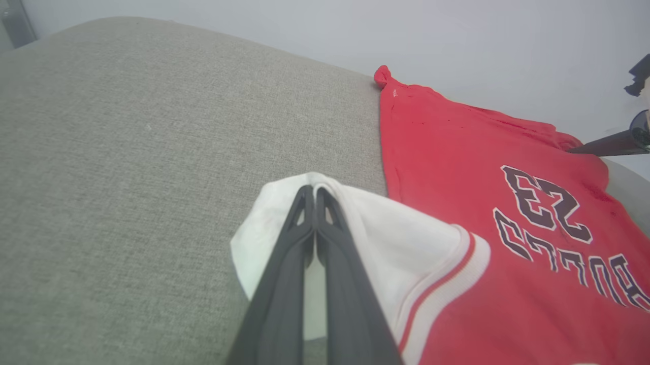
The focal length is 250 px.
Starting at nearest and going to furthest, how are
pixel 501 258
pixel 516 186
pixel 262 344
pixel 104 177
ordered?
pixel 262 344
pixel 104 177
pixel 501 258
pixel 516 186

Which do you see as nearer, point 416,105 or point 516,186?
point 516,186

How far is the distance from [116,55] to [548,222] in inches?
18.09

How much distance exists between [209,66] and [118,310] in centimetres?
24.3

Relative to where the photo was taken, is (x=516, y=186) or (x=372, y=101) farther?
(x=372, y=101)

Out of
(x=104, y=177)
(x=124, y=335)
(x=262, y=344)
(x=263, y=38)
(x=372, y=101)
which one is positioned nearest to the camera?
(x=262, y=344)

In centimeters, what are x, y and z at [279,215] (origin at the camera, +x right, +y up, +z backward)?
(-1.9, -1.8, -10.9)

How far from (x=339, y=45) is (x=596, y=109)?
2.175 ft

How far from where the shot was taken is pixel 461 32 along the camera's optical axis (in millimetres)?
490

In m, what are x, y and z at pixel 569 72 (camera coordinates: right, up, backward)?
(0.553, 0.230, -0.531)

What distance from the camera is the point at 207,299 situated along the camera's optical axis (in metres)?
0.124

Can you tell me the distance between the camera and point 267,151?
0.653ft

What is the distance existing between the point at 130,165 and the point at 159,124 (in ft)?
0.143

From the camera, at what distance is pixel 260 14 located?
1.600ft

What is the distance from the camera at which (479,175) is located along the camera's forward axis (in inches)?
9.92

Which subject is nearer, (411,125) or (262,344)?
(262,344)

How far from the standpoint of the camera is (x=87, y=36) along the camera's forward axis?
0.266 m

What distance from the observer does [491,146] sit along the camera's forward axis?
0.998 ft

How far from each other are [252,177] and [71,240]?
0.102 m

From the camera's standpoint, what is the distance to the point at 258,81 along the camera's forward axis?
0.887ft

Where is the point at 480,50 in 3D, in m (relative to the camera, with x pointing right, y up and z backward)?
(0.329, 0.261, -0.511)

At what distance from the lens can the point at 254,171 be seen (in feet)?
0.597

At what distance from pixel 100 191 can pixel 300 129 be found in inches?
5.92
